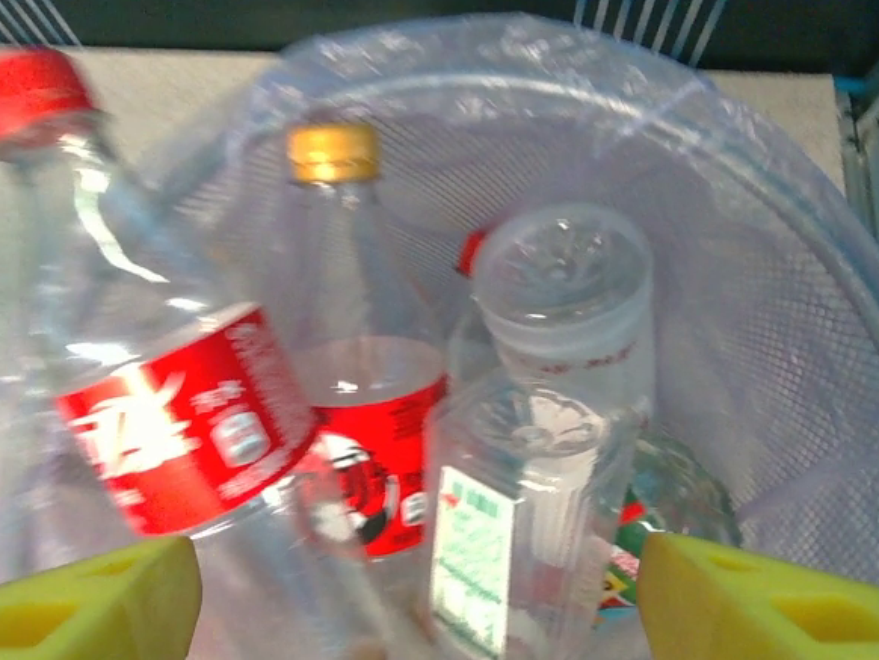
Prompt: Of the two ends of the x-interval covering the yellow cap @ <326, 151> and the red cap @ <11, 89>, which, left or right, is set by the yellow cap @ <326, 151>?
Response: right

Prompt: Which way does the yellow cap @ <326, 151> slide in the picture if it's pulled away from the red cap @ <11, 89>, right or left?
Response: right

